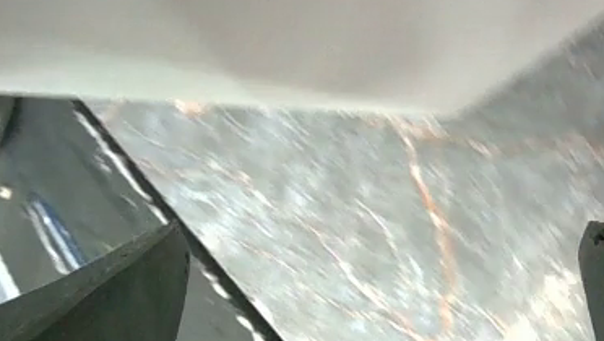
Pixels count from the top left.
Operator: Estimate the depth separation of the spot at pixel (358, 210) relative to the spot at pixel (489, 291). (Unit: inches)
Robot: 1.7 in
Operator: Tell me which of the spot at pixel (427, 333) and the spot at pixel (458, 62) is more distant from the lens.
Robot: The spot at pixel (427, 333)
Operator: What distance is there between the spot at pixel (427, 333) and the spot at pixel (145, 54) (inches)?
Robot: 5.5 in
